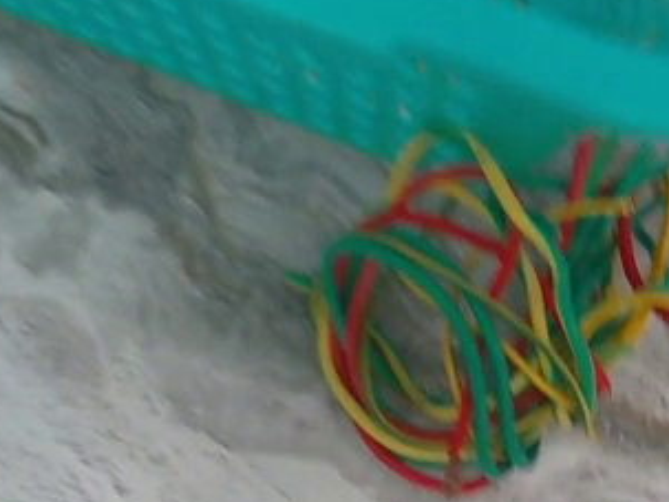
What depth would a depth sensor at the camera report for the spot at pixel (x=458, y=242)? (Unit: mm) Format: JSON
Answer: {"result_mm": 207}
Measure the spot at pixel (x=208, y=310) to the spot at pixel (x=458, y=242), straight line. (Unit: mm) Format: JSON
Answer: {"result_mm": 64}
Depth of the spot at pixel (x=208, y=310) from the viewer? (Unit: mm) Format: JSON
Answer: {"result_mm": 217}
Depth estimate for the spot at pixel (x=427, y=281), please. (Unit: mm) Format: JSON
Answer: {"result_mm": 177}
